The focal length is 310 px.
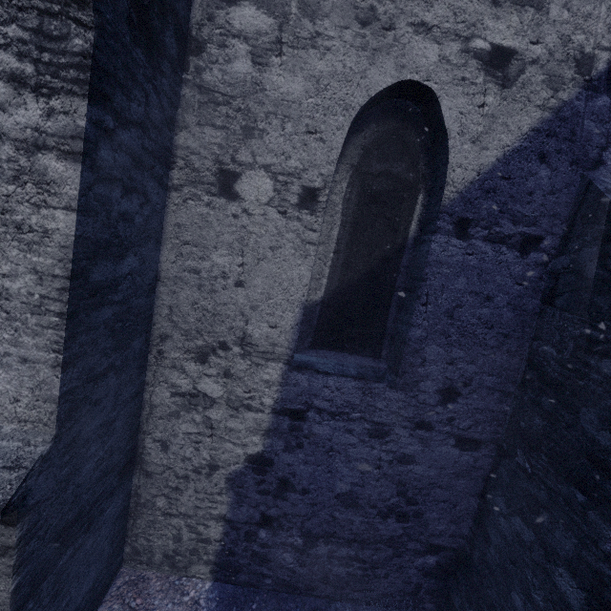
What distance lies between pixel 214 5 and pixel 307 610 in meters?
5.93

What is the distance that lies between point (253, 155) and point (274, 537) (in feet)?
12.9

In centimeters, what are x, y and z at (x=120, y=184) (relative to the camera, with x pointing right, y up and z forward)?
(-125, 82, 207)

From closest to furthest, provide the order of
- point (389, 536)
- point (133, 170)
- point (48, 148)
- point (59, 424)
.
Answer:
point (48, 148) < point (59, 424) < point (133, 170) < point (389, 536)

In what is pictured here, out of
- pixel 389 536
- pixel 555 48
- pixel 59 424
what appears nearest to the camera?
pixel 59 424

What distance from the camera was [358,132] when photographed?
2.98m

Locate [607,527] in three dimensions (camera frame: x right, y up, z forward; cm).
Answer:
(205, -151, 208)

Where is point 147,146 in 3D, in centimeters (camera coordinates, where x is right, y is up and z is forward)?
(-119, 119, 229)

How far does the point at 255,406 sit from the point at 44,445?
166 cm

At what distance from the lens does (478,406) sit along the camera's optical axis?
10.2ft

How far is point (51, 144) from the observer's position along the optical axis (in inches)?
65.9

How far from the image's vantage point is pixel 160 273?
9.39ft

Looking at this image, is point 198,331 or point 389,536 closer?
point 198,331

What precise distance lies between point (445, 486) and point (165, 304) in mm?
3459

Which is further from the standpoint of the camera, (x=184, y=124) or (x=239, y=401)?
(x=239, y=401)

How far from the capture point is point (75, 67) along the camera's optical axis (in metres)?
1.63

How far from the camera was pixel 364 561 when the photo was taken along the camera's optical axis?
11.3ft

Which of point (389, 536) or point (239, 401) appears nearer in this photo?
point (239, 401)

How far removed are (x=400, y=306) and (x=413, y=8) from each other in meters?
2.59

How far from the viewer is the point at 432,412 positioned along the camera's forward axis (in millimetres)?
3129

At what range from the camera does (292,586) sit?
11.4 feet

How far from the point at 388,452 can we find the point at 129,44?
12.9 feet

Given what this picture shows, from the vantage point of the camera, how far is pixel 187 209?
277cm
